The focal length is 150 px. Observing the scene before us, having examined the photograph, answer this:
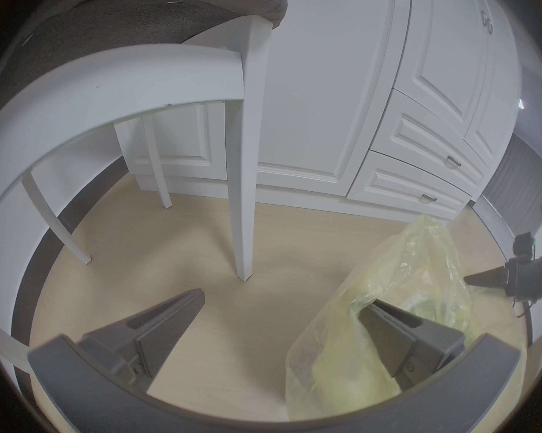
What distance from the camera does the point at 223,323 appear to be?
26.9 centimetres

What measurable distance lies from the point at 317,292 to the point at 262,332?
0.159m

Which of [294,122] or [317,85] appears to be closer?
[317,85]

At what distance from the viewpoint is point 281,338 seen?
26.1 cm

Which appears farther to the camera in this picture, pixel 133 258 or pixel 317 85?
pixel 133 258

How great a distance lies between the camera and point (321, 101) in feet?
0.998

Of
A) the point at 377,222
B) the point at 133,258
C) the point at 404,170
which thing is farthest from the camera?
the point at 377,222

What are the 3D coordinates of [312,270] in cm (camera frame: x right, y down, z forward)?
(10.7, 14.2, 38.5)

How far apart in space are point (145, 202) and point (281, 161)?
51.2cm

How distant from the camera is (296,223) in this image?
50.0 cm

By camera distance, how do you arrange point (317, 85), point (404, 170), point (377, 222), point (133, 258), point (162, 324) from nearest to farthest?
1. point (162, 324)
2. point (317, 85)
3. point (133, 258)
4. point (404, 170)
5. point (377, 222)

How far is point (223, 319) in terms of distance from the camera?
0.275 meters

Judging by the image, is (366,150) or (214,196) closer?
(366,150)

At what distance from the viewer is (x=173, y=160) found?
42.4 centimetres

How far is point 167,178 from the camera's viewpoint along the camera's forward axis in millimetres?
475

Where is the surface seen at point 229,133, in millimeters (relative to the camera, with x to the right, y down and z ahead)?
(-39, -77, 131)

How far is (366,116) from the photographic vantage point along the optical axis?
1.029ft

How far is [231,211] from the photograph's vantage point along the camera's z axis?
0.664 feet

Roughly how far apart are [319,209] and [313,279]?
27.7 centimetres

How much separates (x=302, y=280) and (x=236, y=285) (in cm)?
15.9

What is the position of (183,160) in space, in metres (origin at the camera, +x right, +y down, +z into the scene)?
(-0.271, -0.172, 0.426)

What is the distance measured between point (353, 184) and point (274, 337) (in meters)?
0.482

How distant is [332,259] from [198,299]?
1.328 feet
